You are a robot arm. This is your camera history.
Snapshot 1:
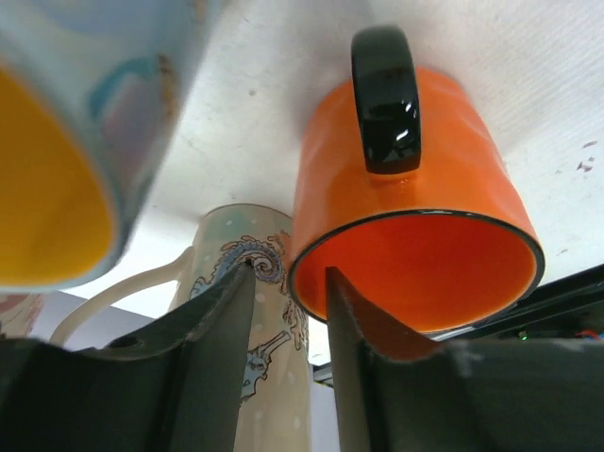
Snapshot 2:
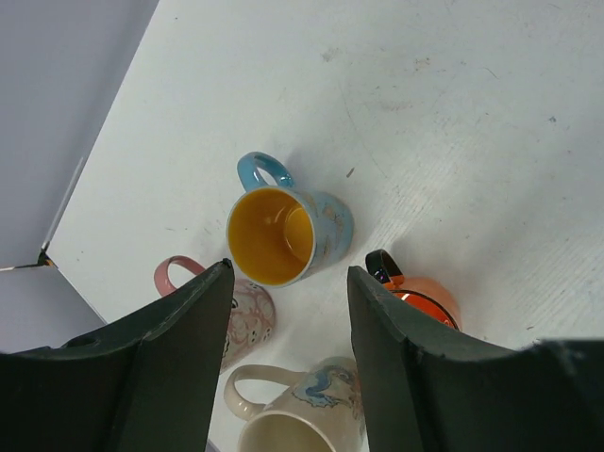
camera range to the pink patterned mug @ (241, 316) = 37.4cm
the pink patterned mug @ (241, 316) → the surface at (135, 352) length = 31.5cm
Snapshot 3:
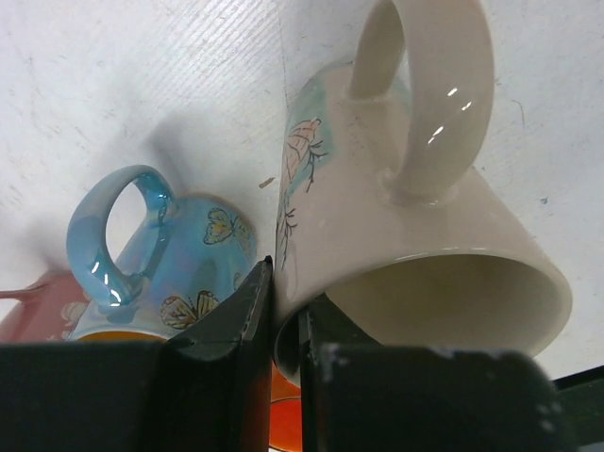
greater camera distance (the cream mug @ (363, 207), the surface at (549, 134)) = the surface at (549, 134)
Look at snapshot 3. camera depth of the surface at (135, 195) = 25.5cm
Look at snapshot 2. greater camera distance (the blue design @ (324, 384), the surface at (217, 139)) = the surface at (217, 139)
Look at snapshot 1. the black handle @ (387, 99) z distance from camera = 9.1cm
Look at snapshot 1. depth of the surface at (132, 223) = 6.6cm
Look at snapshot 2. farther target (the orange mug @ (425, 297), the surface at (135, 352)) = the orange mug @ (425, 297)
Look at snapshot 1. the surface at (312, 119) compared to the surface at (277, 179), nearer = the surface at (312, 119)
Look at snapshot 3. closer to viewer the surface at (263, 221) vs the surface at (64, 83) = the surface at (64, 83)
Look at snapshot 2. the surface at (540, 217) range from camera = 32.5cm
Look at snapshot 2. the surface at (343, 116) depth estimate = 39.3cm
